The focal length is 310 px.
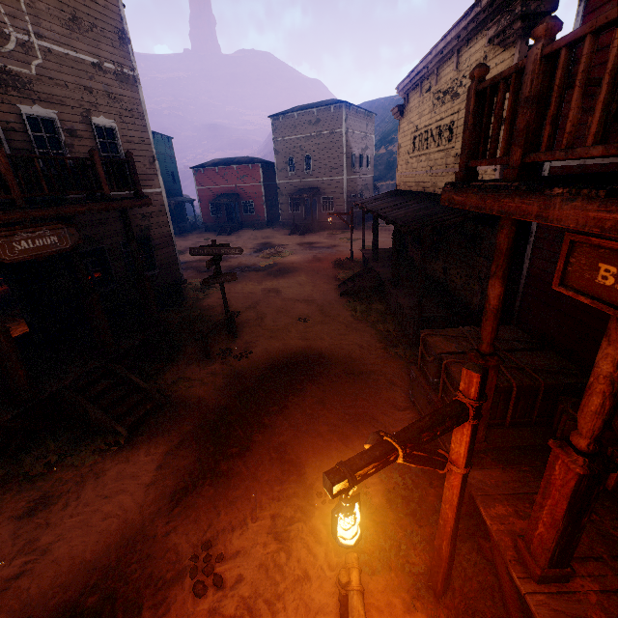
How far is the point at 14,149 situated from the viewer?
834 centimetres

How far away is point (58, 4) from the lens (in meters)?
9.01

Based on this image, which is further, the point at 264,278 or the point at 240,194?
the point at 240,194

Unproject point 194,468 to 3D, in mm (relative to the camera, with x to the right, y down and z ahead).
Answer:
(-2219, 3099, 5992)

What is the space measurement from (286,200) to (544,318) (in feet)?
100

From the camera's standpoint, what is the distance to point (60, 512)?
530 cm

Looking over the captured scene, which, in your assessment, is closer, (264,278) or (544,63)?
(544,63)

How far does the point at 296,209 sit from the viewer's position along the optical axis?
36.9m

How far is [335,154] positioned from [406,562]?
30917 millimetres

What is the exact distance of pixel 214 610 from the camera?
396cm

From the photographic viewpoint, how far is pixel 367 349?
31.9 feet

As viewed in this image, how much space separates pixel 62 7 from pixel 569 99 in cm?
1352

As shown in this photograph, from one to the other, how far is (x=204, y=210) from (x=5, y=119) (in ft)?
96.4

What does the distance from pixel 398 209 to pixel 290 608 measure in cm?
1079

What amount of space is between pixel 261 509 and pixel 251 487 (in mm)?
472

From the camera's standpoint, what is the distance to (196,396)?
8062 mm

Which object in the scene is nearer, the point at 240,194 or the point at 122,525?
the point at 122,525

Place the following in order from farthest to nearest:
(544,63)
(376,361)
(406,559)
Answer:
(376,361)
(406,559)
(544,63)

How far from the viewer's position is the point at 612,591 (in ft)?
10.2

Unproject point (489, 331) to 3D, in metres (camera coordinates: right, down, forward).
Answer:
(2.34, 0.30, 4.02)

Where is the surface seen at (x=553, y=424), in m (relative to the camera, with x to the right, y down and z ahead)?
(3.93, 1.85, 4.96)

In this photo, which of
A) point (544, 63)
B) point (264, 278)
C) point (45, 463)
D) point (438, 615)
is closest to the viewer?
point (544, 63)

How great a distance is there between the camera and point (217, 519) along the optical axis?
5043mm
